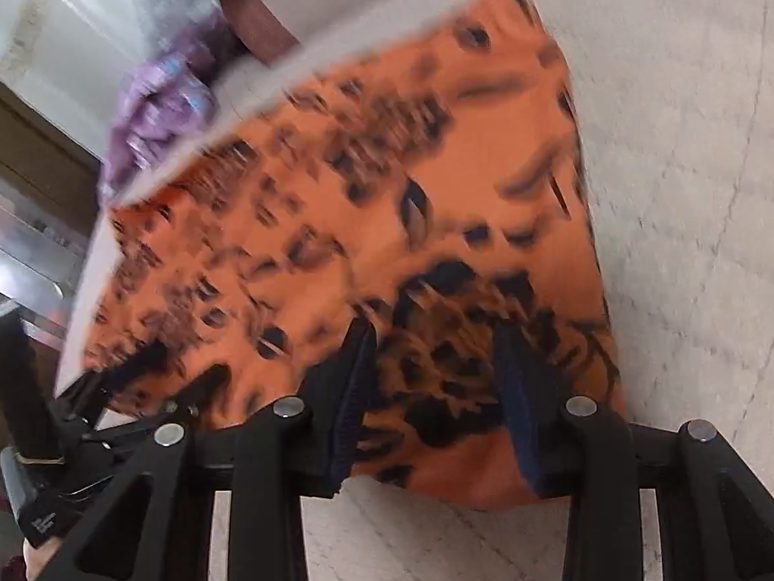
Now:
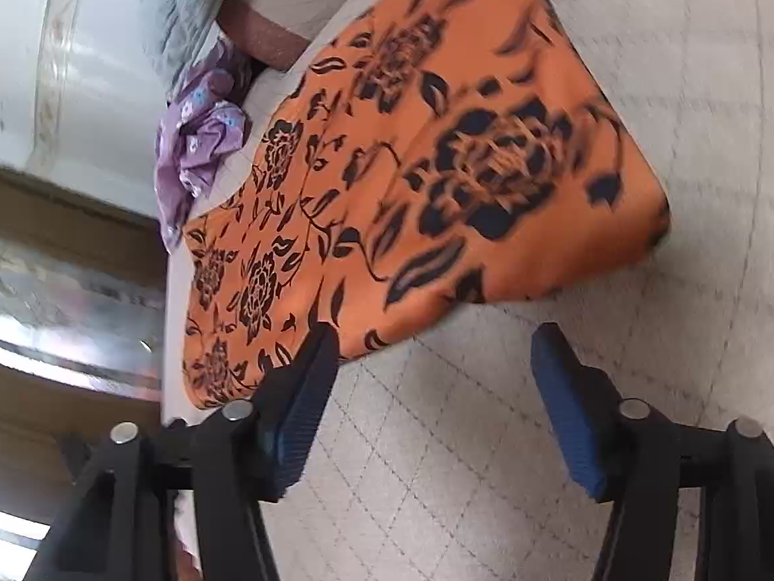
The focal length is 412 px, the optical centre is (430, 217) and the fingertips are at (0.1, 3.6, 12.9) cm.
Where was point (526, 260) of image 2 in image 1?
[462, 473]
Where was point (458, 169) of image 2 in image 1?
[413, 332]
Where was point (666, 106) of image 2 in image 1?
[666, 328]
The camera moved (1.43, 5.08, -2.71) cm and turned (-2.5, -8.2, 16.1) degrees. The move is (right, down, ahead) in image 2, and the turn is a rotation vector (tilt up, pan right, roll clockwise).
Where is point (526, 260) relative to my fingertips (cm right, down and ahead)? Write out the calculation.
Match in image 1: (462, 473)
Lens distortion: too large to triangulate
Depth by eye ~ 12.5 cm
Right of the camera = (x - centre x) * depth / focal length = (526 - 430) * 12.5 / 412 = 2.9 cm
Down from the camera = (y - centre y) * depth / focal length = (260 - 217) * 12.5 / 412 = 1.3 cm
Offset = (right, down, depth) - fingertips = (2.9, 1.3, 12.5) - (0.1, 3.6, 12.9) = (2.8, -2.3, -0.4) cm
Between the fingers? no
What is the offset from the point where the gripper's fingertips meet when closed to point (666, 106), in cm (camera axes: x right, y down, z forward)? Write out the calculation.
Match in image 1: (666, 328)
Lens distortion: too large to triangulate
Depth by eye ~ 14.0 cm
Right of the camera ~ 9.4 cm
Down from the camera ~ -4.4 cm
Offset = (right, down, depth) - fingertips = (9.4, -4.4, 14.0) - (0.1, 3.6, 12.9) = (9.3, -8.0, 1.1) cm
Between the fingers? no
